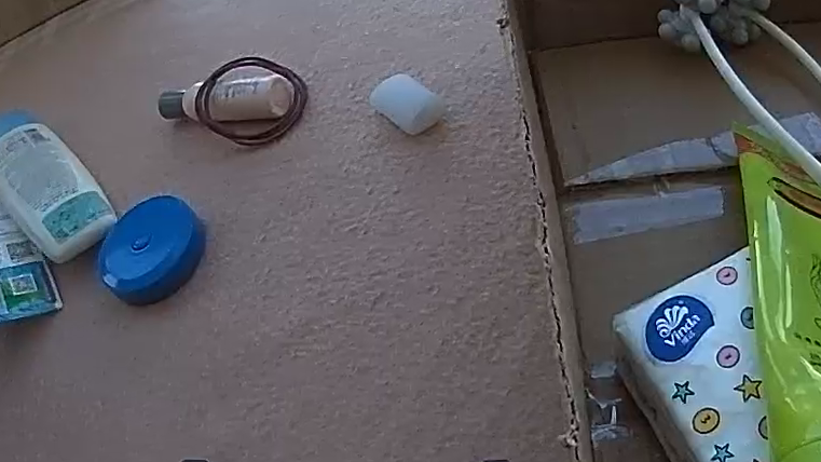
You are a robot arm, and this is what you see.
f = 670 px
Operator: Grasp planning: width of the blue round case (cm)?
Robot: 5.0
Operator: Ranking the white cap and the green tube by distance from the camera, which comes out farther?
Robot: white cap
Operator: Work out how far the blue round case is from the camera's viewpoint. Give it in cm.
Robot: 27.3
Operator: Say which is more distant from the camera: the bottle or the cardboard box.
Robot: bottle
